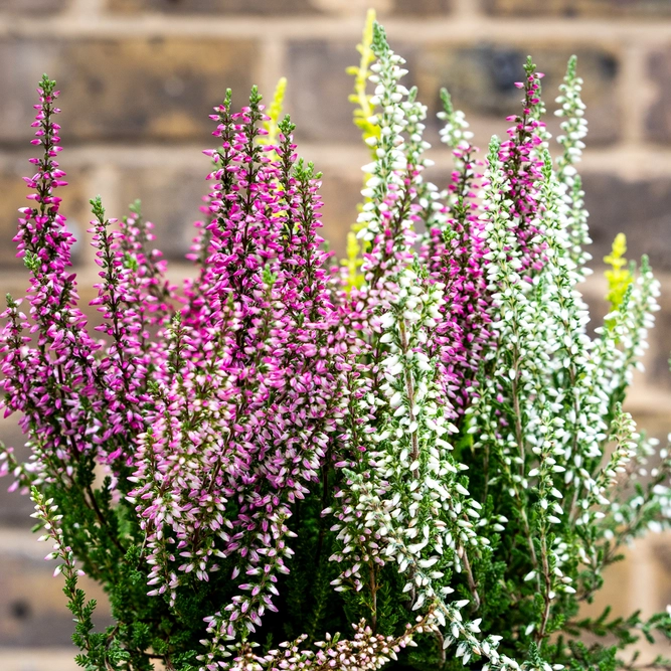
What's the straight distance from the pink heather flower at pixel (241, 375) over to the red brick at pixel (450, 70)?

about 0.437 m

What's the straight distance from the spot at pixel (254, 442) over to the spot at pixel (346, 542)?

about 0.052 m

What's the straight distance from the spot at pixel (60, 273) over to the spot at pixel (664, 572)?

about 0.523 m

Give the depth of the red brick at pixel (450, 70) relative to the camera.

about 0.802 m

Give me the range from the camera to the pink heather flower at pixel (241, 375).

about 0.427 m

